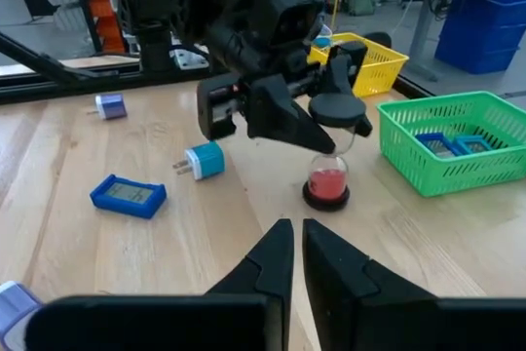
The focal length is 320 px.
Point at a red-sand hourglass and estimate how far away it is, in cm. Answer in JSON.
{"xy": [336, 110], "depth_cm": 25.3}
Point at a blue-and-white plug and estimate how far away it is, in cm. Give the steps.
Location: (204, 162)
Endpoints: (176, 169), (223, 155)
Apparent size = sqrt((223 - 176)^2 + (169 - 155)^2) = 49 px
Actual size: about 5.2 cm
Depth = focal length * actual size / apparent size = 320 * 5.2 / 49 = 34.0 cm
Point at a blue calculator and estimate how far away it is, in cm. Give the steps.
Location: (124, 196)
Endpoints: (95, 189), (161, 203)
Apparent size = sqrt((161 - 95)^2 + (203 - 189)^2) = 67 px
Actual size: about 6.6 cm
Depth = focal length * actual size / apparent size = 320 * 6.6 / 67 = 31.5 cm
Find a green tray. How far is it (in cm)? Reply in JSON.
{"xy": [474, 113], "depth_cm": 38.4}
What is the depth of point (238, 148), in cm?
38.6
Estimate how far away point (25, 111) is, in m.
0.460
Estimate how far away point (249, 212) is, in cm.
30.3
